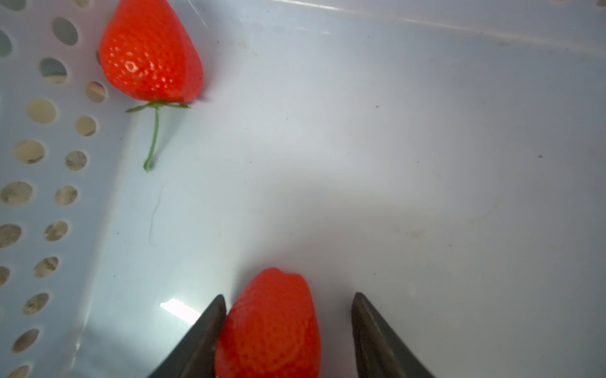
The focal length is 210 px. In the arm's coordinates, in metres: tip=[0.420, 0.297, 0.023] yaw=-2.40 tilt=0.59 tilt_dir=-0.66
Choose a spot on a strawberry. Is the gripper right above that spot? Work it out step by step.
Strawberry: pixel (268, 344)
Going straight down, the gripper lands at: (292, 307)
Error right in the image ≈ -0.005 m
Error up in the image ≈ -0.001 m
Image right, in the arm's axes = (cos(yaw), sin(yaw)) = (cos(-2.40), sin(-2.40)) = (-0.737, -0.675)
Image up, in the arm's axes = (-sin(yaw), cos(yaw)) = (0.675, -0.737)
Move = error right × image right + error up × image up = -0.005 × (-0.737, -0.675) + (-0.001) × (0.675, -0.737) = (0.003, 0.004) m
Target = tip + move = (0.420, 0.297) + (0.003, 0.004) = (0.423, 0.301) m
Distance to move = √(0.003² + 0.004²) = 0.005 m
Lined up (within 0.02 m)? 0.005 < 0.02, so yes
